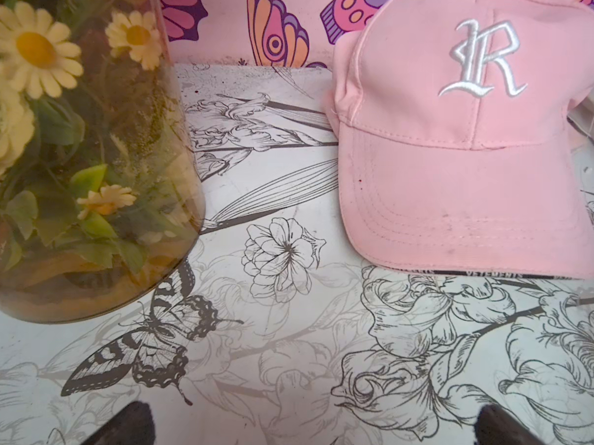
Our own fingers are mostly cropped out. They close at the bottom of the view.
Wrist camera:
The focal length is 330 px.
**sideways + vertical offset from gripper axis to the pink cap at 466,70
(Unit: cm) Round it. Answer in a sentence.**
Aligning the claw with the pink cap at 466,70 in the gripper's frame takes 9 cm to the right and 8 cm up.

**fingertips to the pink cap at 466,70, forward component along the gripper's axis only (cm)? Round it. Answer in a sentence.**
Along the gripper's pointing direction, the pink cap at 466,70 lies ahead of the fingertips by 15 cm.

